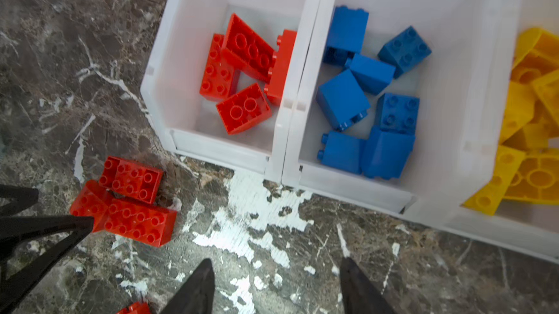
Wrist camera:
What's the vertical misalignment between the gripper heading and the long red lego @ column 246, row 51, seen in the wrist cam, in cm? 7.3 centimetres up.
How far should the hand move laterally to line up with the long red lego @ column 246, row 51, in cm? 2.9 centimetres left.
If we only count the gripper's forward direction, how far is the long red lego @ column 246, row 51 from the fingertips, in cm? 16.4 centimetres.
